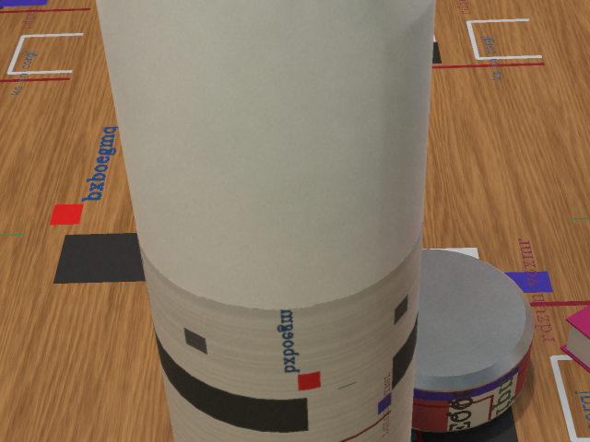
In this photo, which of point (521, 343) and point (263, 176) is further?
point (521, 343)

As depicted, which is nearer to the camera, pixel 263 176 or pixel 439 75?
pixel 263 176

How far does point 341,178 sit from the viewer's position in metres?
0.262

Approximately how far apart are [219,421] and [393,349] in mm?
59

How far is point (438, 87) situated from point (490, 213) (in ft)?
0.399

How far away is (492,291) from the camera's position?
1.505ft

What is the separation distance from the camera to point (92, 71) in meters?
0.673

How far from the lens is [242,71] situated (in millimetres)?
237

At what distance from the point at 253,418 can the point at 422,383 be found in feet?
0.401

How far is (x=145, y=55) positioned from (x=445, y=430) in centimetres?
25.1

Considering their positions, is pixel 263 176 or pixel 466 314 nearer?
pixel 263 176

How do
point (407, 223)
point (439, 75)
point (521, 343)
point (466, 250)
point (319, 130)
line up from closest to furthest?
point (319, 130)
point (407, 223)
point (521, 343)
point (466, 250)
point (439, 75)

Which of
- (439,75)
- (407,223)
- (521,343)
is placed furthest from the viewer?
(439,75)

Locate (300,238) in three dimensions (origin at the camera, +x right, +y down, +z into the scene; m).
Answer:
(0.002, 0.005, 0.271)

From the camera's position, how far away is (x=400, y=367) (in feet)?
1.091

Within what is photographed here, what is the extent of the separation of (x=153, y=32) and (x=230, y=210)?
0.164ft

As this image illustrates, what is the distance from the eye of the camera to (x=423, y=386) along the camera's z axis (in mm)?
423

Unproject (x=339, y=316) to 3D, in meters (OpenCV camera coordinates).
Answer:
(0.013, 0.027, 0.294)

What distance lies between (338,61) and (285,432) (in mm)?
132

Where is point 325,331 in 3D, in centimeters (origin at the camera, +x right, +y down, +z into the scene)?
(0.9, 3.2, 29.6)

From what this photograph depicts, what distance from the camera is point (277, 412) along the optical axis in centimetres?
31.6

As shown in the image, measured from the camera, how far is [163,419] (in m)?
0.456

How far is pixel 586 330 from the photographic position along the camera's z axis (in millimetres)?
460
